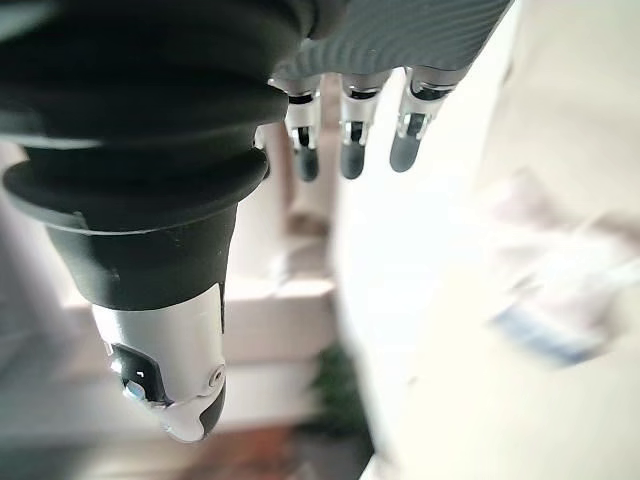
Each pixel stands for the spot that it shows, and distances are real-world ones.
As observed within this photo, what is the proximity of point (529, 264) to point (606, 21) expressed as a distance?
0.281m

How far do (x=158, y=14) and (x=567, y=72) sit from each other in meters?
0.494

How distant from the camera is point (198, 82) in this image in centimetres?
5.3

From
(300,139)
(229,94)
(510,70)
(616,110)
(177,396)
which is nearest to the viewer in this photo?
(229,94)

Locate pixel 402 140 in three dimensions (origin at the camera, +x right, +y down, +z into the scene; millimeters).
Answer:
(47, -56, 154)

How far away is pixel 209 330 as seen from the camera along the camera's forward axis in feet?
0.290

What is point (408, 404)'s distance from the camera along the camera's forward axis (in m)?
0.802

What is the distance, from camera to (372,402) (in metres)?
1.051

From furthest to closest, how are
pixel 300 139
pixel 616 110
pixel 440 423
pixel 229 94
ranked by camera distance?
pixel 440 423 > pixel 616 110 > pixel 300 139 > pixel 229 94

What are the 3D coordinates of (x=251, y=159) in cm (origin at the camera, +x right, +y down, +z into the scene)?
(-1.2, -2.1, 7.0)

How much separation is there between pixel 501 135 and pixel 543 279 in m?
0.219

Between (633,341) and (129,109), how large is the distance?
47.6 centimetres

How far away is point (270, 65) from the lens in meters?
0.065

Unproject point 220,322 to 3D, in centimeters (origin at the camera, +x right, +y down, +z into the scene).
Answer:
(-2.6, 2.0, 9.4)

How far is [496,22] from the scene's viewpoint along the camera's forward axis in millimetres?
85

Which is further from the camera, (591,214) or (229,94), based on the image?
(591,214)

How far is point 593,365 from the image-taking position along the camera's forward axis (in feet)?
1.188

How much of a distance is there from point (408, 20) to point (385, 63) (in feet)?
0.045

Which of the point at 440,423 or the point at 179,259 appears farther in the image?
the point at 440,423

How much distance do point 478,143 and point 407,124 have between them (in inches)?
17.84

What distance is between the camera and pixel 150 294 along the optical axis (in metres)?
0.069

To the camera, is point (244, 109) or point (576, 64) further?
point (576, 64)

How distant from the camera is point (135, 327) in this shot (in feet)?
0.246
